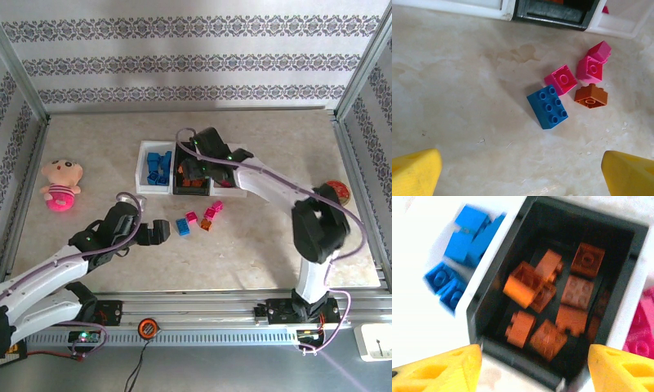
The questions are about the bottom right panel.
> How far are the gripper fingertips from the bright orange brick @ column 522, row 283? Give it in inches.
4.1
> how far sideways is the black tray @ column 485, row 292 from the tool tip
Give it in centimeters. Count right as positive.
-4.4
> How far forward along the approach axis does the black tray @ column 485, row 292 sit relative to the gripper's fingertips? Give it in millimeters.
72
